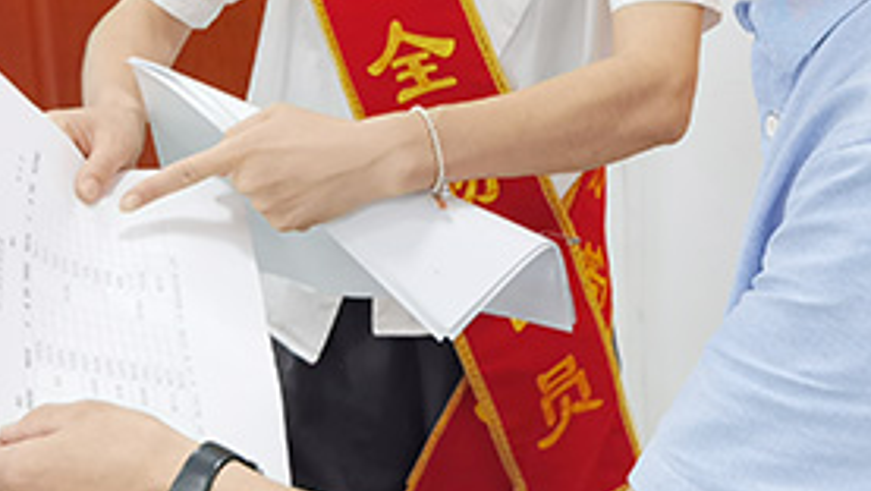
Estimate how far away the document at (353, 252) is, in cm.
117.0
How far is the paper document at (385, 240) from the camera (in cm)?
117.0
